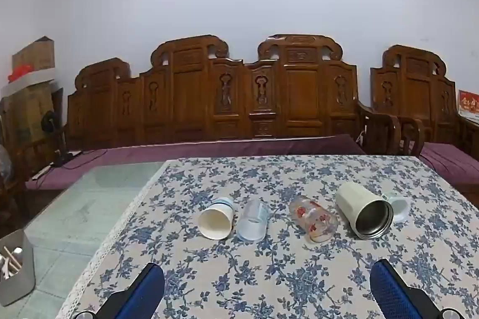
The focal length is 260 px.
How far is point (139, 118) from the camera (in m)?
1.516
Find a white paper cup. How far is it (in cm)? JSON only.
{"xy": [216, 222], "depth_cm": 50.4}
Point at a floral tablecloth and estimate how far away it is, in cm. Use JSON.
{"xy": [269, 304], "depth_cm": 36.8}
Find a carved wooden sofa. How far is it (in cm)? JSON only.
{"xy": [227, 108], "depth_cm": 150.4}
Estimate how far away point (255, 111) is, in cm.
150.8
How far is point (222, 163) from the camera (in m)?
0.878
